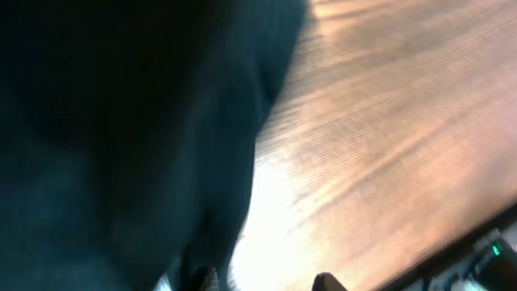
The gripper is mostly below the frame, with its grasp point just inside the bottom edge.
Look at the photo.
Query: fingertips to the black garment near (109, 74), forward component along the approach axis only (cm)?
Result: roughly 9.0 centimetres
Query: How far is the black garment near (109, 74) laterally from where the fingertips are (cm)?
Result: left by 7.3 centimetres
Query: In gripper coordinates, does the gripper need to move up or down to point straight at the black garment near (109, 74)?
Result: up
